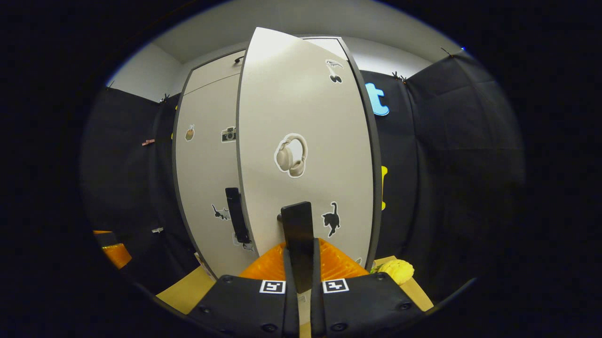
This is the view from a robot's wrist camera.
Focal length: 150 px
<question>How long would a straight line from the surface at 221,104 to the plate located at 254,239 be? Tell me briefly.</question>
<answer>The camera can't see the plate from here.</answer>
<question>camera to the headphone sticker distance pls
Tell me briefly.</question>
<answer>It's about 13.6 cm away.</answer>
<question>checking depth order, the surface at 191,102 or the surface at 252,190 nearer the camera? Tell me briefly.</question>
<answer>Looks like the surface at 252,190.</answer>
<question>Tell me how far into the scene the black cat sticker sits, measured from the camera. Tell me briefly.</question>
<answer>16.1 cm.</answer>
